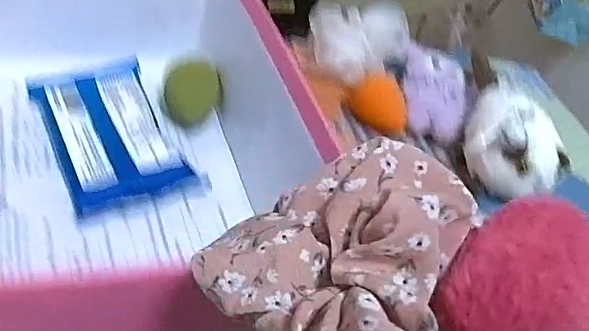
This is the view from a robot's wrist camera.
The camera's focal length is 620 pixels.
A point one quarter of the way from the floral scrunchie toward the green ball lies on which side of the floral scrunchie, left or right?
left
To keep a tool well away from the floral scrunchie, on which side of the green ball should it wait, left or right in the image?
left
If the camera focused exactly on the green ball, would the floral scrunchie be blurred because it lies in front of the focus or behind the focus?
in front of the focus
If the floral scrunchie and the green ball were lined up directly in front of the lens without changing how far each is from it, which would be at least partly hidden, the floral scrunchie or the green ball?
the green ball
